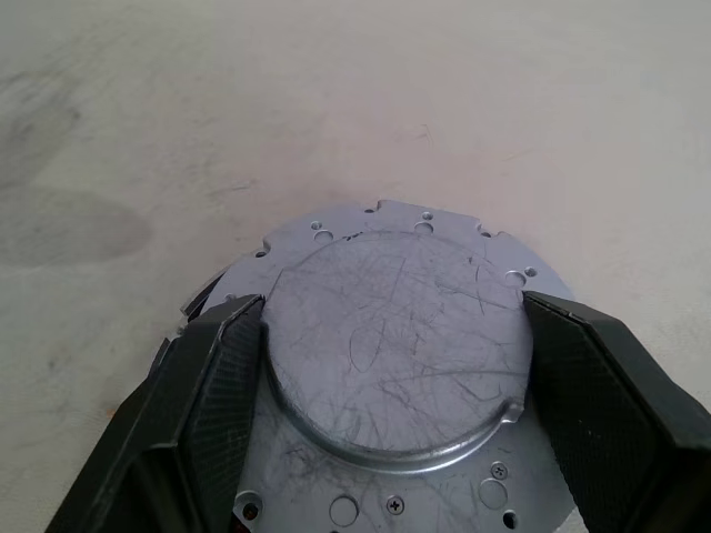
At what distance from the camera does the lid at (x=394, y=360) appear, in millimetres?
90 millimetres
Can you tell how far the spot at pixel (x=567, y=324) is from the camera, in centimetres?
7.8 centimetres
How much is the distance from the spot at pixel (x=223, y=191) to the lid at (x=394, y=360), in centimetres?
9.5 centimetres
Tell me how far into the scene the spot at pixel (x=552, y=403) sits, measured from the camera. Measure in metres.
0.084 metres
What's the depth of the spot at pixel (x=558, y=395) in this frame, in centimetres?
8.1 centimetres
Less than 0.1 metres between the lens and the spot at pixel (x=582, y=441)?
Yep
